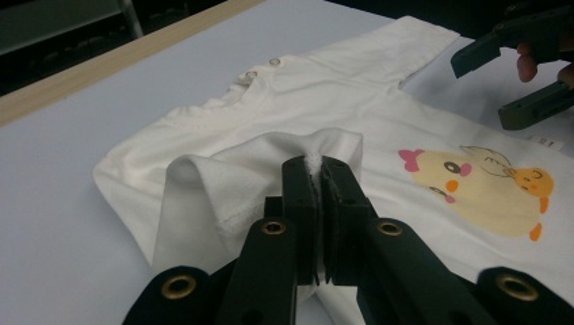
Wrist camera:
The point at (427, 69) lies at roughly 34.7 cm from the camera.
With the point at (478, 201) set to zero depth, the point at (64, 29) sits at 112.9 cm.
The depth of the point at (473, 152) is 25.6 cm.
